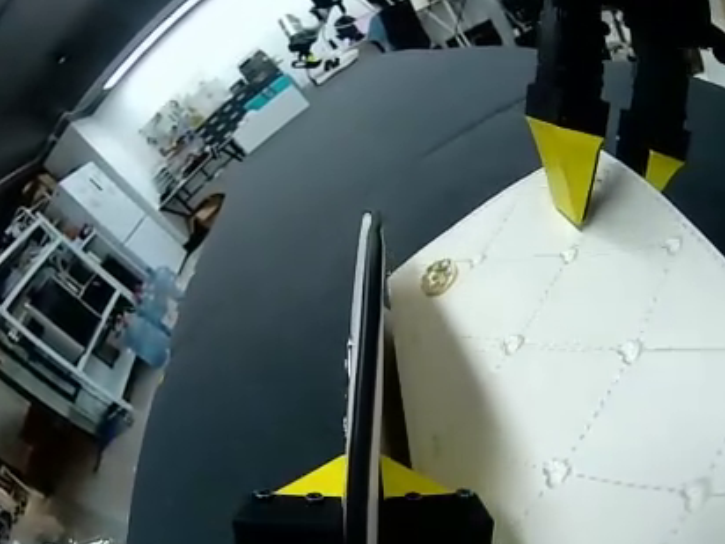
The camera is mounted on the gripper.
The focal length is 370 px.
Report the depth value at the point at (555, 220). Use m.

Its depth is about 0.153 metres.

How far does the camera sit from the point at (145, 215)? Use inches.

The point at (145, 215) sits about 179.9 inches away.

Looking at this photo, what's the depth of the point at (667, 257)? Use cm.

I'd say 9.9 centimetres.

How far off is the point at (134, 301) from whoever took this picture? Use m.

The depth is 3.285 metres.

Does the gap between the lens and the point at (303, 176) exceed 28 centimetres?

yes

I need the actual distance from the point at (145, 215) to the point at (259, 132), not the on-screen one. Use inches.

Best guess: 163.3 inches.

